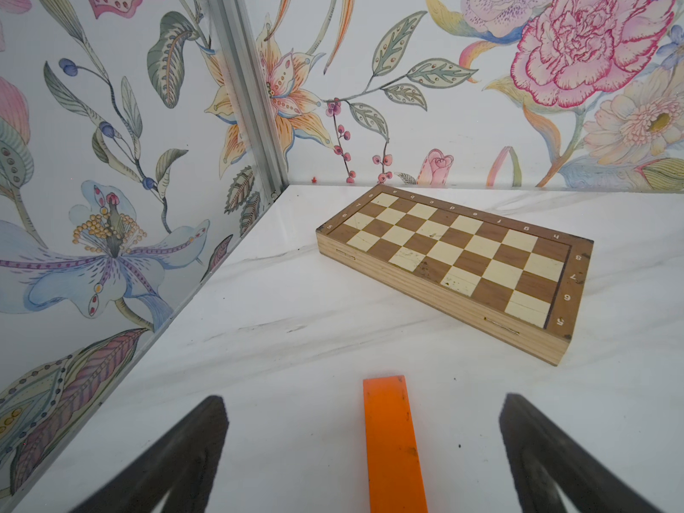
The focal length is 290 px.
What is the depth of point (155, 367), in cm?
23.6
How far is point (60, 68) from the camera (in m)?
0.232
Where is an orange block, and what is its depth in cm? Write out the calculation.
Pixel: (390, 443)
Endpoints: (367, 449), (416, 443)
Apparent size = √((416 - 367)² + (449 - 443)²) = 49 px
True size ≈ 2.8 cm
Depth = focal length · true size / apparent size = 290 · 2.8 / 49 = 16.6 cm
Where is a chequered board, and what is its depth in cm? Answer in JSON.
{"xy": [452, 258], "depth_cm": 25.9}
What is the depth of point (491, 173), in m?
0.446
